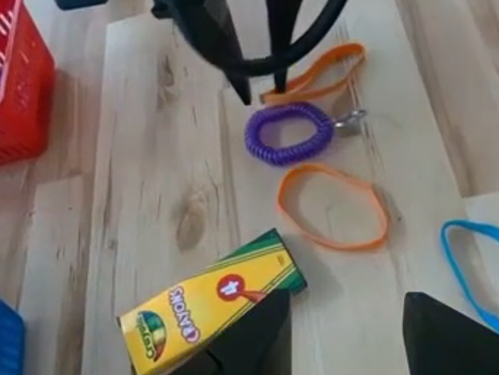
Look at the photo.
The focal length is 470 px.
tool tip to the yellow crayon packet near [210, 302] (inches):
6
